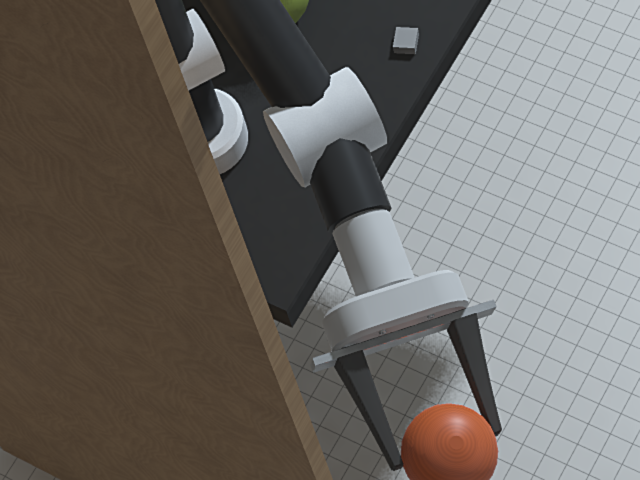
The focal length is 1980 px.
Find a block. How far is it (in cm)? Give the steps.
Location: (406, 40)
Edges: (404, 53), (406, 28)
Size in pixels = √((406 − 404)² + (53 − 28)²) = 25 px
True size ≈ 2.4 cm
Distance from the camera = focal length × true size ÷ size in pixels = 1980 × 2.4 ÷ 25 = 190.1 cm
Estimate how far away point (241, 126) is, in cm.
174.8
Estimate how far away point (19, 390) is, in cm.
222.7
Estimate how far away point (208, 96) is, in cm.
169.6
